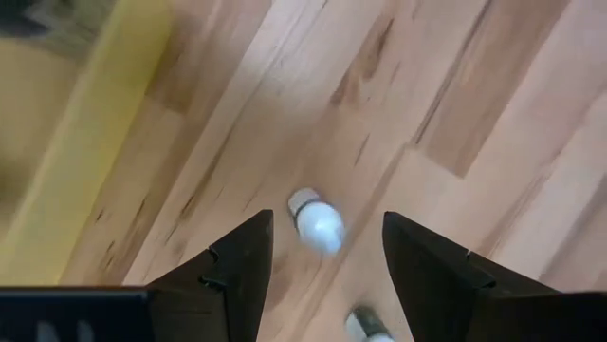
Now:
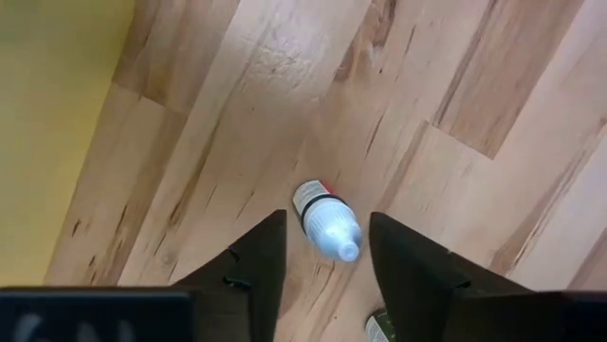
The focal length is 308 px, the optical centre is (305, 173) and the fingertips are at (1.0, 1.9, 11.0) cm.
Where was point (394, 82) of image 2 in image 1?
[379, 108]
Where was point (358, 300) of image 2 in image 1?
[340, 296]
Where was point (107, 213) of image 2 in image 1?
[127, 205]
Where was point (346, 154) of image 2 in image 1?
[337, 166]
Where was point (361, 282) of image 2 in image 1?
[344, 280]
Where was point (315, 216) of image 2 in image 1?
[308, 216]
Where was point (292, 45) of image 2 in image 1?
[297, 71]
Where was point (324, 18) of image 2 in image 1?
[324, 52]
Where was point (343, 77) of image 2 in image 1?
[338, 101]
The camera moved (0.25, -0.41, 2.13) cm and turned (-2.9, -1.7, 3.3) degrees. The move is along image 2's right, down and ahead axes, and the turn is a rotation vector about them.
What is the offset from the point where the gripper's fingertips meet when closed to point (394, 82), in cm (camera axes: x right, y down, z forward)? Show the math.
In image 1: (379, 108)
Lens distortion: small
With the camera's turn undone = (379, 108) rotated by (2.9, 1.7, -3.3) degrees = (385, 86)
Disparity in x = 385 - 394 = -9 px, too small to triangulate
Depth: about 12.9 cm
Right of the camera = (x - centre x) * depth / focal length = (394 - 305) * 12.9 / 308 = 3.7 cm
Down from the camera = (y - centre y) * depth / focal length = (82 - 173) * 12.9 / 308 = -3.8 cm
From the fingertips = (right, down, depth) - fingertips = (3.7, -3.8, 12.9) - (1.0, 1.9, 11.0) = (2.7, -5.7, 1.9) cm
Would closing now pinch that exact spot? no
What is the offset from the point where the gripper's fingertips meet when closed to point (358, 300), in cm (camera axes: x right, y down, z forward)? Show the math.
In image 1: (340, 296)
Lens distortion: small
With the camera's turn undone = (340, 296) rotated by (2.9, 1.7, -3.3) degrees = (355, 276)
Disparity in y = 276 - 300 = -24 px
Pixels from centre = 276 - 173 = 103 px
Depth = (focal length * move down - pixels from centre * move ahead) / disparity = (308 * (-0.41) - 103 * 2.13) / (-24) = (-126.28 - 219.39) / (-24) = -345.67 / (-24) = 14.4 cm
Right of the camera = (x - centre x) * depth / focal length = (358 - 305) * 14.4 / 308 = 2.5 cm
Down from the camera = (y - centre y) * depth / focal length = (300 - 173) * 14.4 / 308 = 5.9 cm
From the fingertips = (right, down, depth) - fingertips = (2.5, 5.9, 14.4) - (1.0, 1.9, 11.0) = (1.5, 4.0, 3.4) cm
Would closing now pinch that exact spot? no
